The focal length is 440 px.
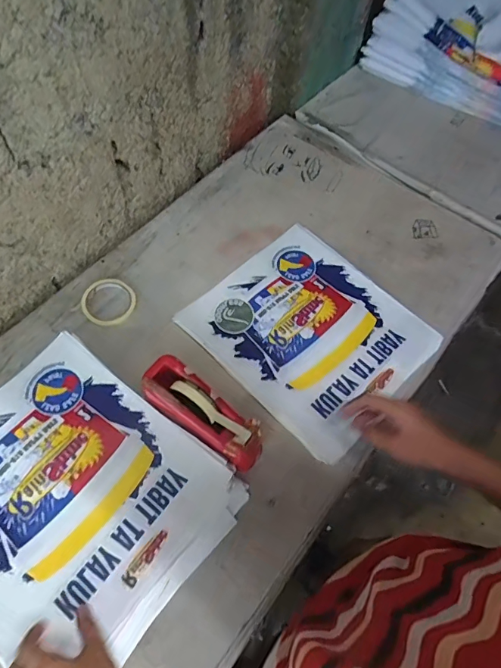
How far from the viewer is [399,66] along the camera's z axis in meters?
1.14

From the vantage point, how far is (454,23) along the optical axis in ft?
3.49

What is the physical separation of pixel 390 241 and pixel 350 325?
220 millimetres

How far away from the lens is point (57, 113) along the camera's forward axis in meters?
0.65

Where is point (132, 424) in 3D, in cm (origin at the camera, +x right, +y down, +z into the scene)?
(-18.2, 13.9, 67.0)

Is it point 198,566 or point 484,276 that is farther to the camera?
point 484,276

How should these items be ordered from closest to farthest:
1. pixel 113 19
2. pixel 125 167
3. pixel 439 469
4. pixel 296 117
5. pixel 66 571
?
pixel 439 469, pixel 66 571, pixel 113 19, pixel 125 167, pixel 296 117

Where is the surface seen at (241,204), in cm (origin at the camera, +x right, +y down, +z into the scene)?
(-1.9, -28.4, 95.4)

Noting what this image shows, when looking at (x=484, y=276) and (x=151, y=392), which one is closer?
(x=151, y=392)

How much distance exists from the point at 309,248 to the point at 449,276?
281mm

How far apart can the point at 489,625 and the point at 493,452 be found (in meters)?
1.39

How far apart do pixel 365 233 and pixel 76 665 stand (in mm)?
841

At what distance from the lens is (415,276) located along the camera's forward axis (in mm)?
857

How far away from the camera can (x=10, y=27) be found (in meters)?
0.53

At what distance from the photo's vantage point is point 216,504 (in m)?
0.64

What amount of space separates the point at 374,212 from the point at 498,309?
3.477ft

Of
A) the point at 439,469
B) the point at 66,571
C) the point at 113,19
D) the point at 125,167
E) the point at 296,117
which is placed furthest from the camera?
the point at 296,117

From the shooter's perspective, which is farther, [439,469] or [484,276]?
[484,276]

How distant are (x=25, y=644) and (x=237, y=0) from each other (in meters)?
1.08

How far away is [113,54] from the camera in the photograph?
67.4 centimetres

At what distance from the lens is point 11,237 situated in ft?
2.32

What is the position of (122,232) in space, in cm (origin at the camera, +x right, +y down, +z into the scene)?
(-27.8, -22.2, 95.2)

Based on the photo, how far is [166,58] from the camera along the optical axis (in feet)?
2.55
